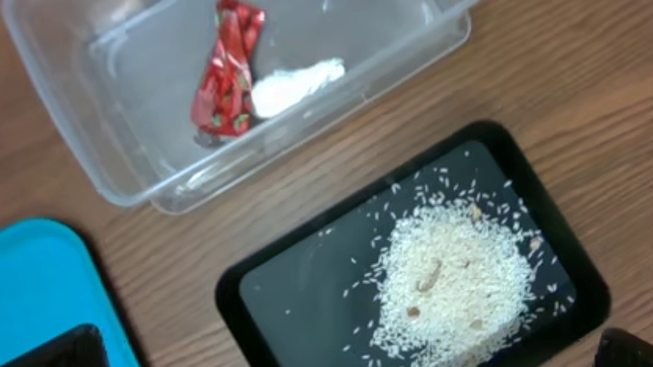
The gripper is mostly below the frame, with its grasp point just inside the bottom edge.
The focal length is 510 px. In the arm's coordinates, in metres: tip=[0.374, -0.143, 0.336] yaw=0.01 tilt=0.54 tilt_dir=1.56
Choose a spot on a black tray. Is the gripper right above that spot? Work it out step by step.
Black tray: at (291, 317)
Going straight down, the gripper lands at: (344, 255)
Error right in the picture ≈ -0.046 m
Error up in the picture ≈ -0.053 m
Picture right, in the arm's axes = (cos(yaw), sin(yaw)) = (cos(0.01), sin(0.01)) = (1.000, 0.010)
Picture up, in the arm's axes = (-sin(yaw), cos(yaw)) = (-0.010, 1.000)
Move = error right × picture right + error up × picture up = -0.046 × (1.000, 0.010) + (-0.053) × (-0.010, 1.000) = (-0.045, -0.053) m
Target = tip + move = (0.374, -0.143) + (-0.045, -0.053) = (0.329, -0.196) m
Length of the move = √((-0.045)² + (-0.053)²) = 0.070 m
Lined up (within 0.02 m)? 0.070 ≥ 0.02, so no
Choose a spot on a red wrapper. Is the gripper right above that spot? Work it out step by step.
Red wrapper: at (220, 107)
Going straight down, the gripper lands at: (344, 255)
Error right in the picture ≈ -0.102 m
Error up in the picture ≈ 0.120 m
Picture right, in the arm's axes = (cos(yaw), sin(yaw)) = (cos(0.01), sin(0.01)) = (1.000, 0.010)
Picture up, in the arm's axes = (-sin(yaw), cos(yaw)) = (-0.010, 1.000)
Move = error right × picture right + error up × picture up = -0.102 × (1.000, 0.010) + 0.120 × (-0.010, 1.000) = (-0.103, 0.119) m
Target = tip + move = (0.374, -0.143) + (-0.103, 0.119) = (0.271, -0.024) m
Length of the move = √((-0.103)² + 0.119²) = 0.157 m
Lined up (within 0.02 m)? 0.157 ≥ 0.02, so no
